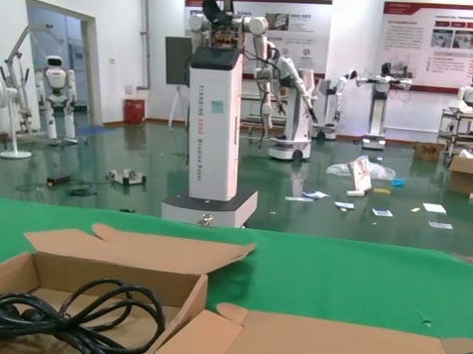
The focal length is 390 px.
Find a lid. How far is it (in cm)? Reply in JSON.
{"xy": [145, 251], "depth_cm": 64.9}
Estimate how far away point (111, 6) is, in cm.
616.4
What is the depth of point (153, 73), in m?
6.78
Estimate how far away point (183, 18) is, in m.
6.39
